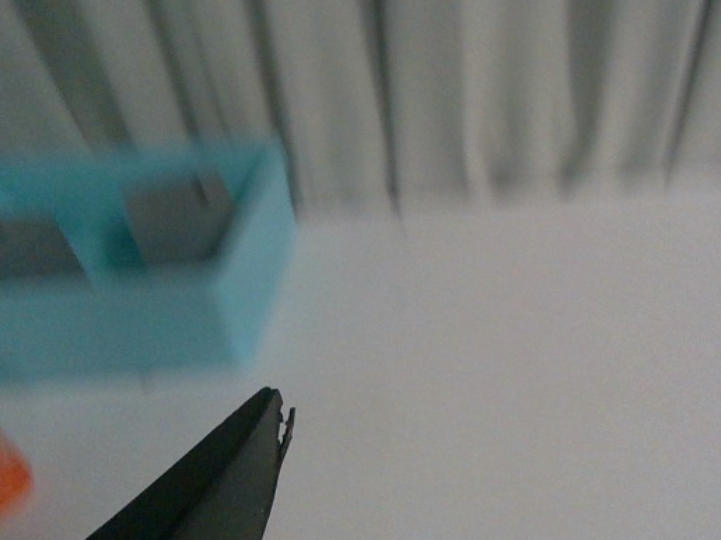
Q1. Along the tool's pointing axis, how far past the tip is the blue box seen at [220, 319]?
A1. Roughly 0.264m.

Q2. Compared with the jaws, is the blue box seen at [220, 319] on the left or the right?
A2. Should be left.

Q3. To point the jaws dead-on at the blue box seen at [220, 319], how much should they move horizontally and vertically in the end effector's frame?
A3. It's 0.173m left and 0.173m down in the gripper's frame.

